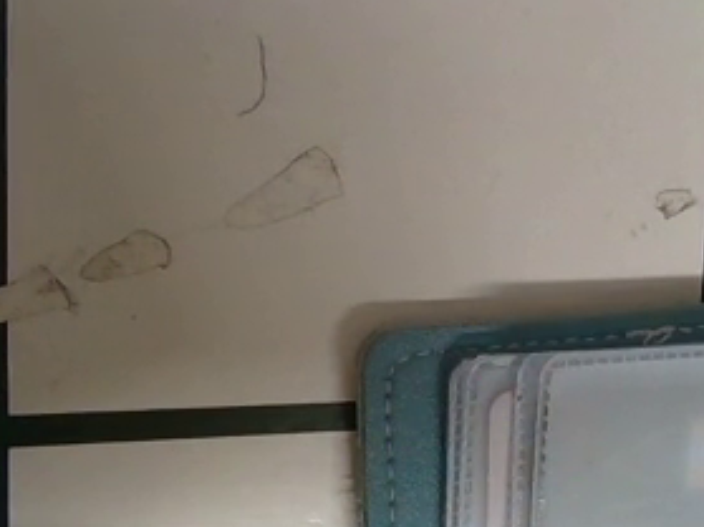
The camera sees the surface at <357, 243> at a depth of 132 millimeters.
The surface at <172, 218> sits 125 millimeters from the camera.
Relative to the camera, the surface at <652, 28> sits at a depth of 139 millimeters.
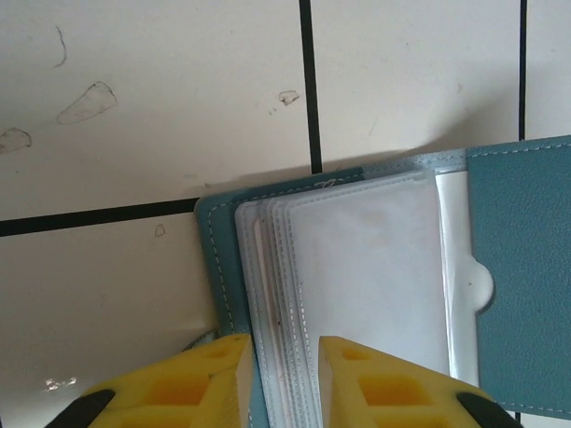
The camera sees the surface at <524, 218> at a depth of 126 millimeters.
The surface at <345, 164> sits 127 millimeters from the camera.
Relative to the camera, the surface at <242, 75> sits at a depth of 110 millimeters.
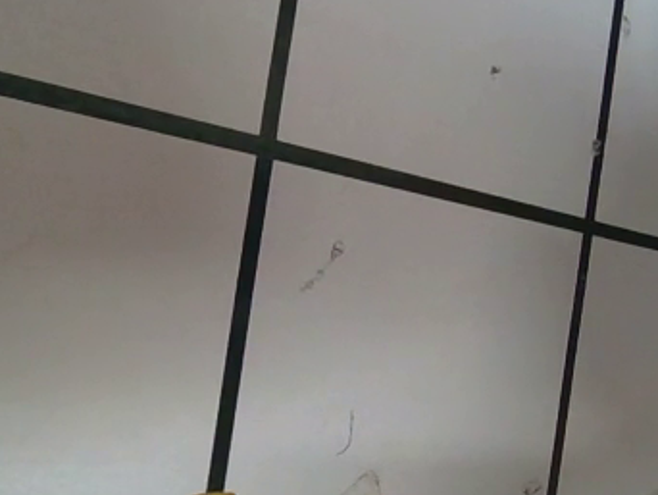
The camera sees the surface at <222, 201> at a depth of 147 millimeters.
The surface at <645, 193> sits 220 millimeters from the camera.
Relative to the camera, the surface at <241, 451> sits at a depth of 152 millimeters.
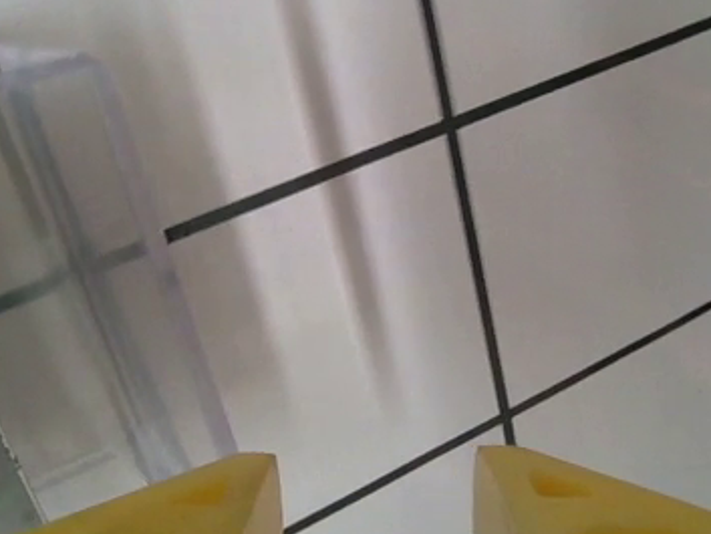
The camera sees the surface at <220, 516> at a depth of 76 millimeters.
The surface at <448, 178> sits 215 millimeters from the camera.
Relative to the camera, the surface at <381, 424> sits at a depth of 237 millimeters.
